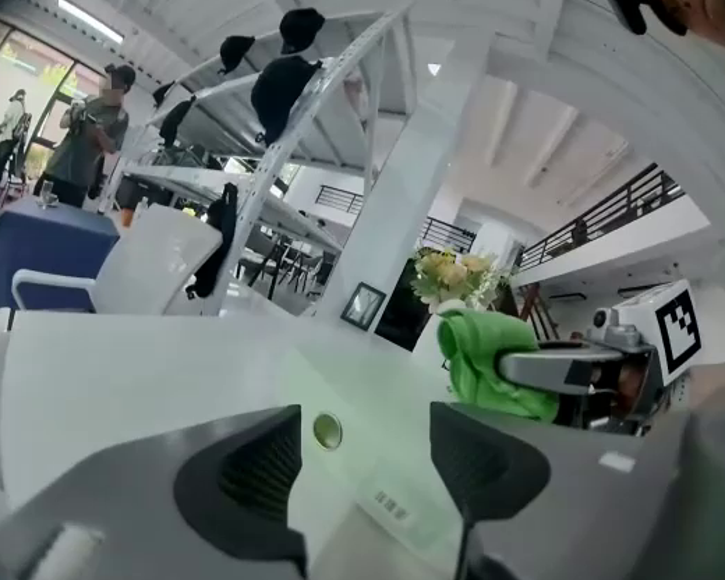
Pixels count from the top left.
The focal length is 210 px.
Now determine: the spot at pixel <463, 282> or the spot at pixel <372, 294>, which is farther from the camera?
The spot at pixel <372, 294>.
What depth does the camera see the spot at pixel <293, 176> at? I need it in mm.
Roughly 6090 millimeters.
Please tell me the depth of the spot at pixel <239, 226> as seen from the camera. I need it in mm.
Roughly 423 millimeters.
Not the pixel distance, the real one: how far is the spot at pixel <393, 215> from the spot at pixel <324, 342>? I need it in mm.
Roughly 574 millimeters.
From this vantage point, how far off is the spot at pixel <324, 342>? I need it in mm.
Roughly 442 millimeters.
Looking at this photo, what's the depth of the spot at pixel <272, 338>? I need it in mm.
Roughly 345 millimeters.
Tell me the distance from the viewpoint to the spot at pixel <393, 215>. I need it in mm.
Roughly 793 millimeters.
